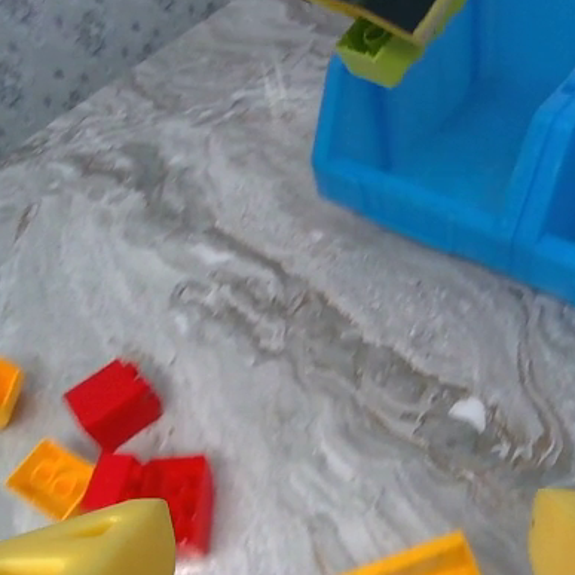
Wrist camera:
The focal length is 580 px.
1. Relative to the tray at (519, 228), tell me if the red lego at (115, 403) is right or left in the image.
left
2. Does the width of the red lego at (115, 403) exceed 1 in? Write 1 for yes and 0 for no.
1
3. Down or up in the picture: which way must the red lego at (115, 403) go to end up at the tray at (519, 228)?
up
